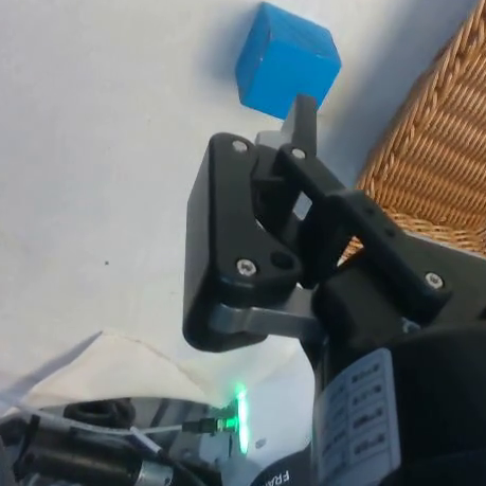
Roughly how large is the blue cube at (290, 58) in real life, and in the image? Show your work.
Physical span ≈ 6.6 cm
Edges: (268, 113), (306, 20)
Apparent span = √((306 − 268)² + (113 − 20)²) = 100 px
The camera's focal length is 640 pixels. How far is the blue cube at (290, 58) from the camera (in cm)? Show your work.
Depth = focal length × physical span / apparent span = 640 × 6.6 / 100 = 42.2 cm
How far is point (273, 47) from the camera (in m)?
0.385
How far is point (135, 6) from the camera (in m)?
0.405
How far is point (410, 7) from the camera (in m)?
0.436
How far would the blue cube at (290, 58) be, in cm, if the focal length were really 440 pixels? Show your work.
Depth = focal length × physical span / apparent span = 440 × 6.6 / 100 = 29.0 cm
